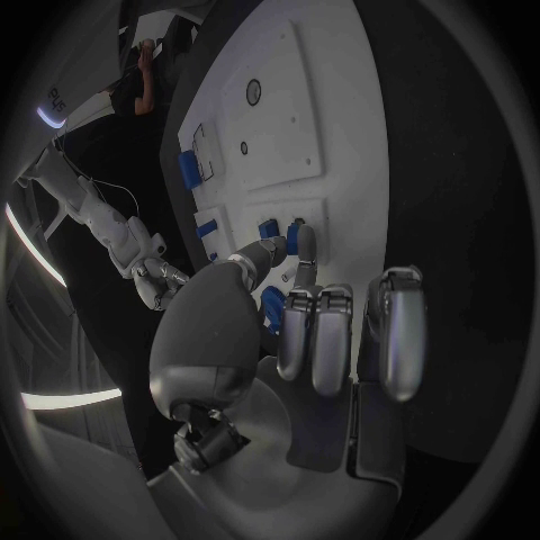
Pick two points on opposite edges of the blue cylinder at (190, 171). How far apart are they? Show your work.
Actual size ≈ 6.1 cm
Endpoints: (185, 152), (194, 187)
Size in the image = √((194 − 185)² + (187 − 152)²) = 36 px
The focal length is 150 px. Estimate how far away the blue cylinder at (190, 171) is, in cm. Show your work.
Depth = focal length × actual size ÷ size in the image = 150 × 6.1 ÷ 36 = 25.4 cm
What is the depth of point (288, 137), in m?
0.111
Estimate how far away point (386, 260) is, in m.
0.106
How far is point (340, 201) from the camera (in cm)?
11.3
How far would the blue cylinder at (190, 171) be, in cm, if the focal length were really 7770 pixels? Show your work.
Depth = focal length × actual size ÷ size in the image = 7770 × 6.1 ÷ 36 = 1316.6 cm
